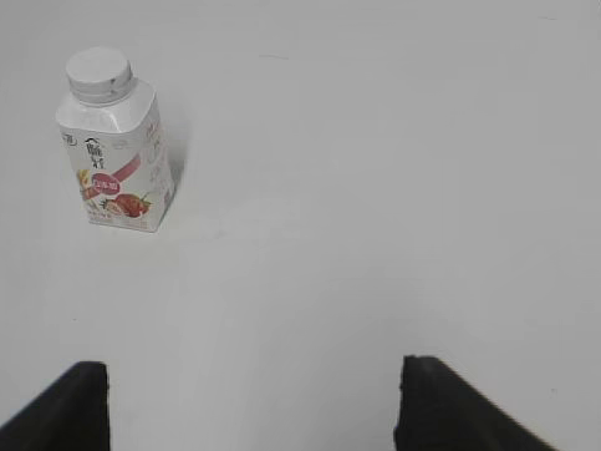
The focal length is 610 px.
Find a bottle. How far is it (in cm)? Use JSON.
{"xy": [116, 157], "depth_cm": 39.6}
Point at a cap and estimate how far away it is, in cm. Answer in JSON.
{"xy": [97, 72], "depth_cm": 36.7}
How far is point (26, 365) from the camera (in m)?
0.398
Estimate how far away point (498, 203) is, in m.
0.467
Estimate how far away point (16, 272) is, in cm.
44.4
